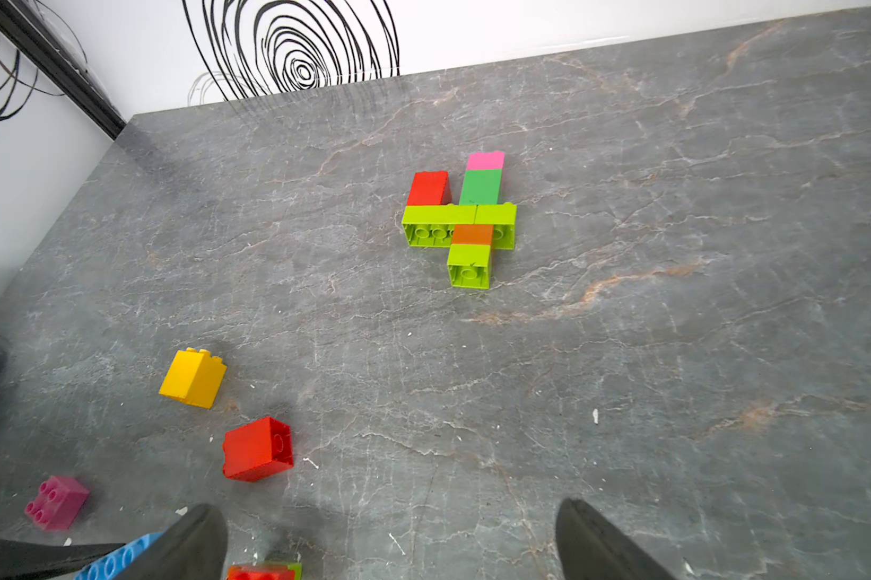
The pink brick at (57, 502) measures 3.8 cm across.
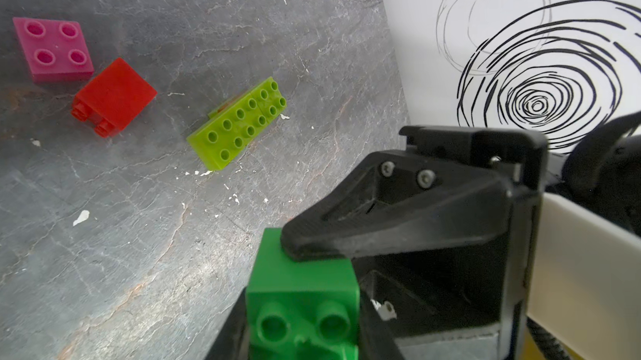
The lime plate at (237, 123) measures 3.5 cm across.
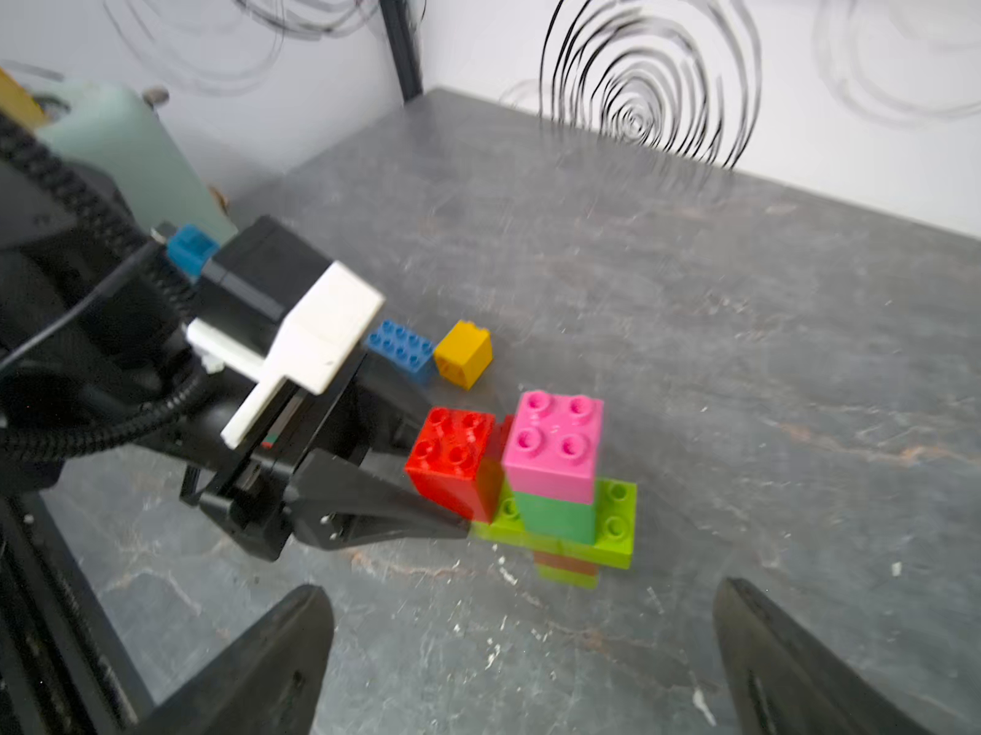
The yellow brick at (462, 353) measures 4.3 cm across.
